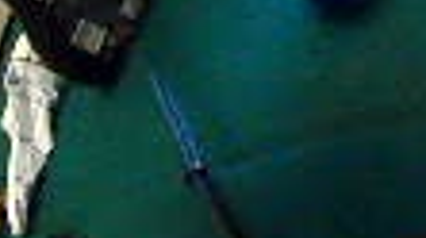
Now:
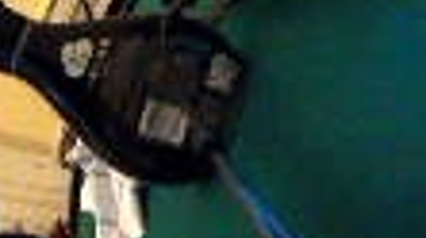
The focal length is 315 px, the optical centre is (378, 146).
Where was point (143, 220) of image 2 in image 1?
[53, 135]
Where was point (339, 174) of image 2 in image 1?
[195, 68]
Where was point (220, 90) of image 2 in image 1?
[128, 15]
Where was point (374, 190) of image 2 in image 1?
[212, 75]
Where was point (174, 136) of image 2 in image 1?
[93, 47]
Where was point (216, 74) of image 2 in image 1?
[127, 4]
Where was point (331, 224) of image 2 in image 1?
[186, 100]
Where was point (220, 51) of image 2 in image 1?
out of view
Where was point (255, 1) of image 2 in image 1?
out of view
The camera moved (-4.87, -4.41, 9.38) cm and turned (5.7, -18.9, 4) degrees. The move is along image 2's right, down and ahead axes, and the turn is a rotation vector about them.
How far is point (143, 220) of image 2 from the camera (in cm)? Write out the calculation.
Match in image 1: (53, 135)
Lens distortion: too large to triangulate
Depth ≈ 28.1 cm
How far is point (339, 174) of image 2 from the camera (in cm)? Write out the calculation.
Match in image 1: (195, 68)
Lens distortion: too large to triangulate
Depth ≈ 16.0 cm
